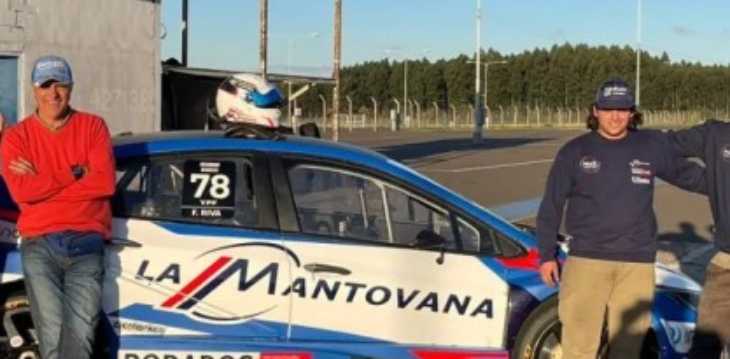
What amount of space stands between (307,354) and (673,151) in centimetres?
204

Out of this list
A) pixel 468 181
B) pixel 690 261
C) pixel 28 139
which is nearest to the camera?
pixel 28 139

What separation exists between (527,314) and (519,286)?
0.48ft

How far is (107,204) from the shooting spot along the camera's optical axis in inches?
193

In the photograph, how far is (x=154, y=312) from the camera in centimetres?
510

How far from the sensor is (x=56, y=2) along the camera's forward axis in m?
12.6

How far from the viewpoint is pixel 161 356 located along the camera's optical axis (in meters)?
5.08

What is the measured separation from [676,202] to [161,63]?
28.7 feet

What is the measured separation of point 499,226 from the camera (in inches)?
213

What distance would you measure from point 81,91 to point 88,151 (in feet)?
28.4

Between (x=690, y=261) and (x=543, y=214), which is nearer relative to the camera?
(x=543, y=214)

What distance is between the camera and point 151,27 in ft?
46.7

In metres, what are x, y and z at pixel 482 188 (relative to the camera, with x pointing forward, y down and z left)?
(20.37, 0.17, -2.22)

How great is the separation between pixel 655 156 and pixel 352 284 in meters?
1.56

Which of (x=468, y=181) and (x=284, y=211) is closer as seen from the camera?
(x=284, y=211)

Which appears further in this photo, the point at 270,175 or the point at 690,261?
the point at 690,261

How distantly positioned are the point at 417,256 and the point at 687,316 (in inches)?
57.4

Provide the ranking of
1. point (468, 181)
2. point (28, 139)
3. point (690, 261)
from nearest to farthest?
point (28, 139) → point (690, 261) → point (468, 181)

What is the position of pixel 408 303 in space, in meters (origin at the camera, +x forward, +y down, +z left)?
(5.22, 0.60, -0.21)

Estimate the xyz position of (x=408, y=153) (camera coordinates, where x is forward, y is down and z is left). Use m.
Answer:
(34.03, -0.83, -1.39)

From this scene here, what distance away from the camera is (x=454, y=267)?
5256mm

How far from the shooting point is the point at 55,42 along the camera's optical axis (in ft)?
41.4

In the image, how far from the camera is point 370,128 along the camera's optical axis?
76.0 m
